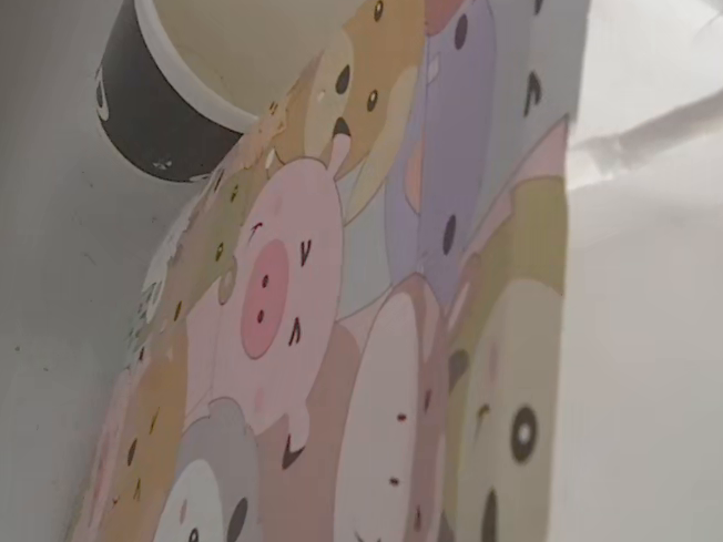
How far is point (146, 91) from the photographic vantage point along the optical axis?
28.2 centimetres

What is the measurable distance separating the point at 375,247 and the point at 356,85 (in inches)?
1.52

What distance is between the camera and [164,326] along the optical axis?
0.721 ft

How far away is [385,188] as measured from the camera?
132mm

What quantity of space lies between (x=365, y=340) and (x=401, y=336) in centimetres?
1.0

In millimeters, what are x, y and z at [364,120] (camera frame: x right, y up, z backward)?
(2, 28, -145)

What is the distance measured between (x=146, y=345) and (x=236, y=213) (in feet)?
0.210

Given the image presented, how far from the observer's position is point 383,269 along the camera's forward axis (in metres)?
0.127

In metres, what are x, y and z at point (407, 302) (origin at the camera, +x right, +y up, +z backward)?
(0.009, -0.004, -0.117)

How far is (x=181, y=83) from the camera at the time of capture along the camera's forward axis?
0.257 metres

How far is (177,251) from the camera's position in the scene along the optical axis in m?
0.230

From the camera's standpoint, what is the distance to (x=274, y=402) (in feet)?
0.487

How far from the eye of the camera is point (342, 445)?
0.411 ft

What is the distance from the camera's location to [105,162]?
333 millimetres

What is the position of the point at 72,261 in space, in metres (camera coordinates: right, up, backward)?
(-0.114, 0.004, -0.319)

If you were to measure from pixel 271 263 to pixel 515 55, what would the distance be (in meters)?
0.080
